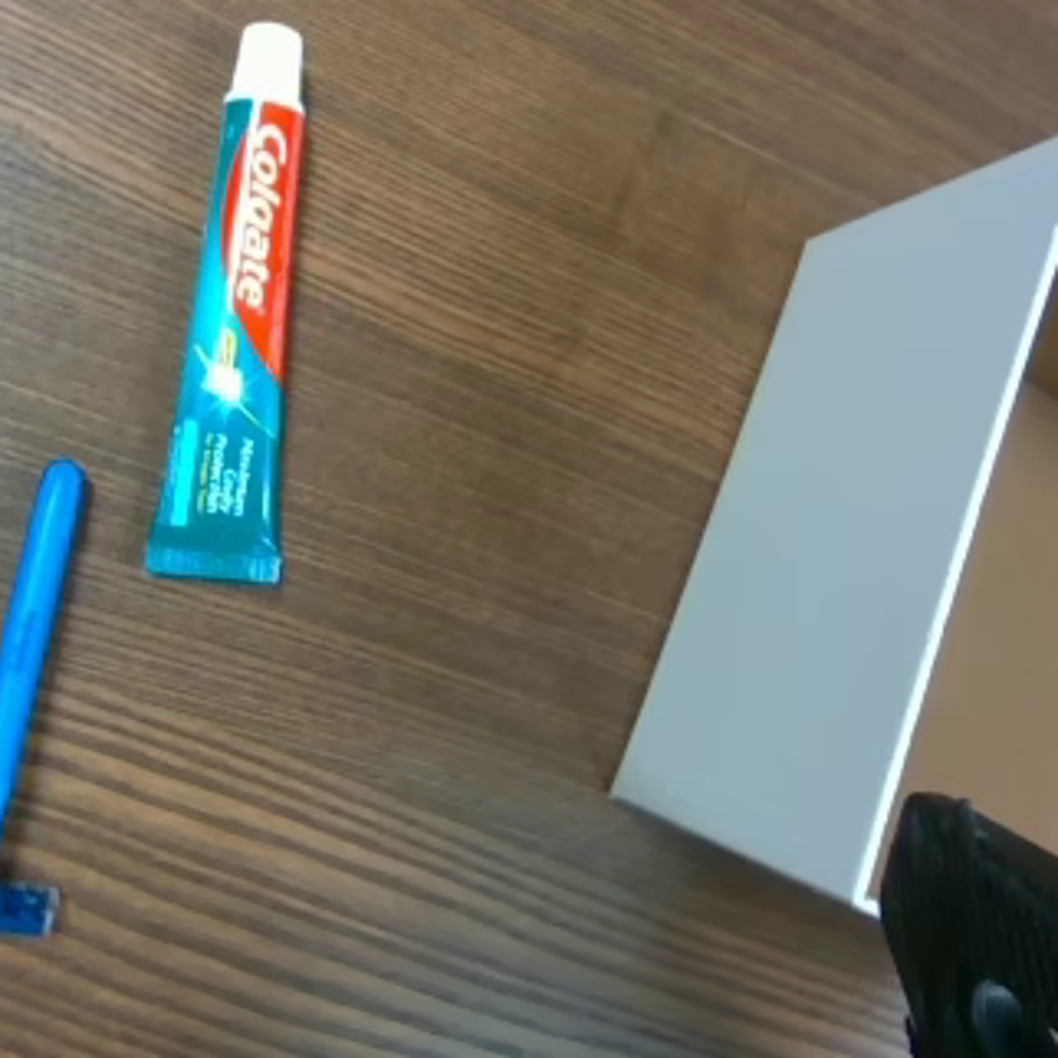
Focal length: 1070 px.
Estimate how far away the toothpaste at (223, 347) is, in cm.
27.8
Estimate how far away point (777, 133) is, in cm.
33.9
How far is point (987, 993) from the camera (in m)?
0.081
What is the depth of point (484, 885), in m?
0.293
